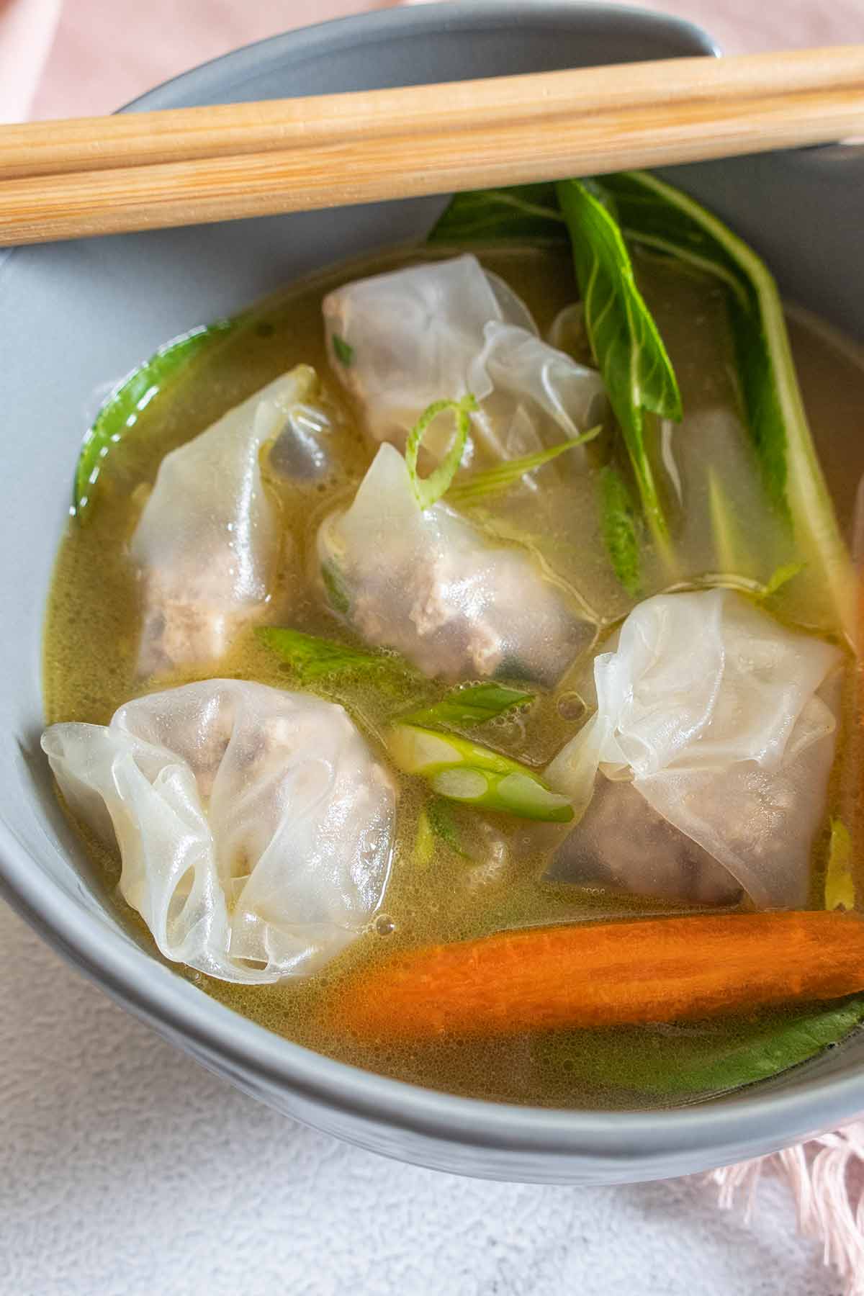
With the gripper opened to 30mm, will the translucent wonton wrapper at column 236, row 822 fit between the fingers? (yes/no)
no
For the log: distance between the green leafy vegetable at column 754, row 366 and the translucent wonton wrapper at column 236, row 822?
101mm
Range to the green leafy vegetable at column 754, row 366?
273mm
